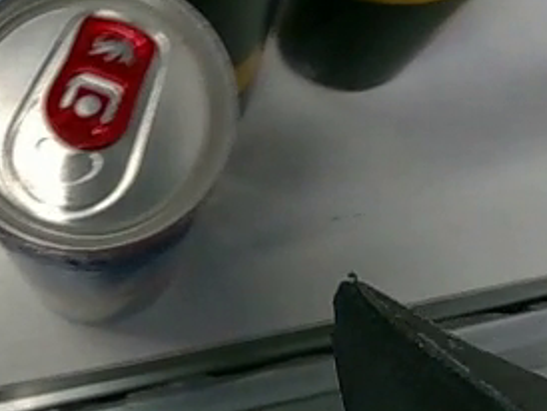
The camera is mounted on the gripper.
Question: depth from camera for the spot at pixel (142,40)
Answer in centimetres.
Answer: It's roughly 14 cm from the lens.

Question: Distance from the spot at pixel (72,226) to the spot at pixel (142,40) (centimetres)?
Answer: Approximately 4 cm.

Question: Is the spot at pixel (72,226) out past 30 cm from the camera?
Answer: No

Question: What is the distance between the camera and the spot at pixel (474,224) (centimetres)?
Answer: Looks like 29 cm.

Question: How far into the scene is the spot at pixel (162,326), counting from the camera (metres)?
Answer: Looks like 0.26 m.

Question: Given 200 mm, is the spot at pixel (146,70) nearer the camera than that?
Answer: Yes

